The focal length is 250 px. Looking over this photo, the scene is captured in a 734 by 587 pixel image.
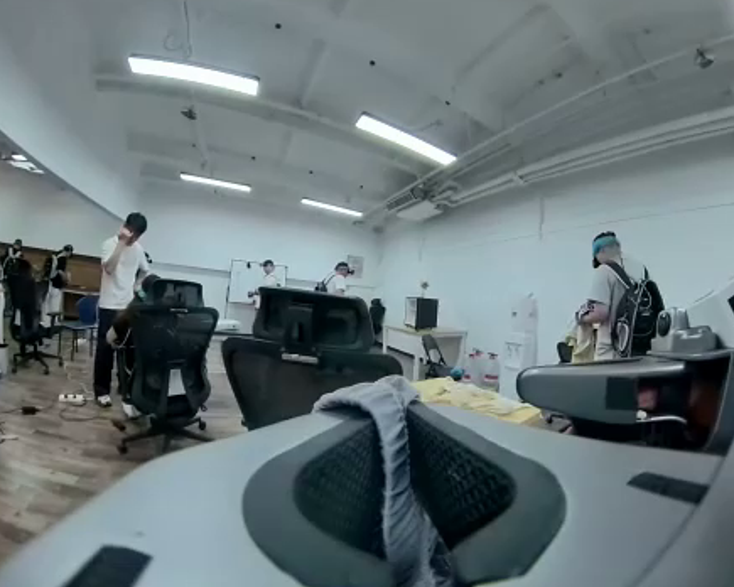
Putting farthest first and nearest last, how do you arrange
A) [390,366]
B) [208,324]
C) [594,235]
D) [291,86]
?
[291,86] → [594,235] → [208,324] → [390,366]

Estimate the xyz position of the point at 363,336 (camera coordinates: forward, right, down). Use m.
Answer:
(0.700, -0.010, 0.119)

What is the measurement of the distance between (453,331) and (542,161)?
266.2 cm

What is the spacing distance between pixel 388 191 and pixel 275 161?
2.396 meters

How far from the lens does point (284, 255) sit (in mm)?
5718

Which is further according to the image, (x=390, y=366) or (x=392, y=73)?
(x=392, y=73)

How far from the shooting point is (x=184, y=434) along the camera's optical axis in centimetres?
156.6

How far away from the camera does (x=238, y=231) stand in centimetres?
527.5

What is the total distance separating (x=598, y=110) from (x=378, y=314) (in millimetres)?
5505

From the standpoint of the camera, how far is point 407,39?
74.79 inches

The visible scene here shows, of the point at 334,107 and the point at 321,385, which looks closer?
the point at 321,385

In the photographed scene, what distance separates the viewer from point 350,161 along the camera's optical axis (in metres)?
4.238

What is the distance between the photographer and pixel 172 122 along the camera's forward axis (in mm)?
3135

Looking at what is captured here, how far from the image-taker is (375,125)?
7.446 feet

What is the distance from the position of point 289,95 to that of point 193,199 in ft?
11.114

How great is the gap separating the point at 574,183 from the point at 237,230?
20.274 feet

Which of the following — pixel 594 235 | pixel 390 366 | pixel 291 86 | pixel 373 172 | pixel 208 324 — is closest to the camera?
pixel 390 366

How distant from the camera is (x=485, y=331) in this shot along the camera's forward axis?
360.2cm

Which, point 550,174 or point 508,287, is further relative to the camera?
point 508,287

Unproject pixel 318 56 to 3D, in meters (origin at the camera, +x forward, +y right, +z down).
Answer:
(2.186, -0.620, -2.646)

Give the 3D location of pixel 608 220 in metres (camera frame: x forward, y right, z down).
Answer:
(2.100, 2.740, -0.802)

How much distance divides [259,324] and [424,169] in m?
4.096

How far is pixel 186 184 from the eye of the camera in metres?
4.681
